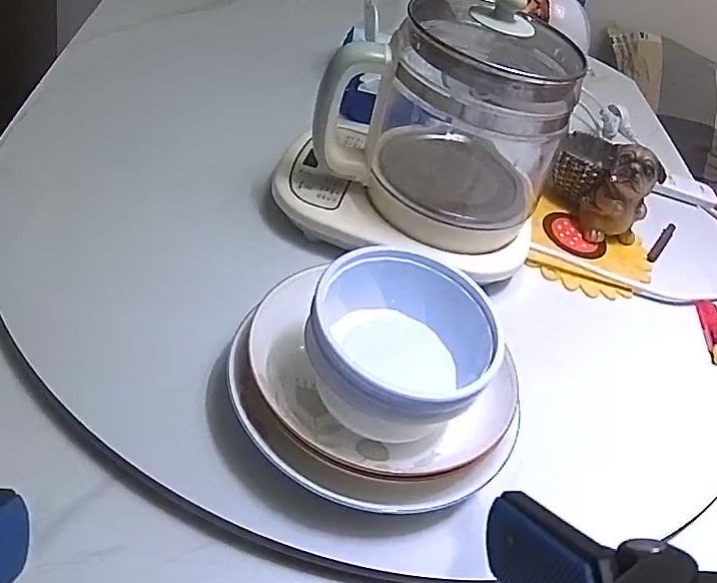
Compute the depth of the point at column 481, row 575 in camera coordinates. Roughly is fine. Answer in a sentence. Relative to the camera, the point at column 481, row 575 sits at a depth of 18 in.
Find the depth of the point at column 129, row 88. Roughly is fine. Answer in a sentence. The estimated depth of the point at column 129, row 88 from the camera is 32 in.
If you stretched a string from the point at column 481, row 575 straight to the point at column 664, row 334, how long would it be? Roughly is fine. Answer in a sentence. The distance of the point at column 481, row 575 from the point at column 664, row 334 is about 13 in.
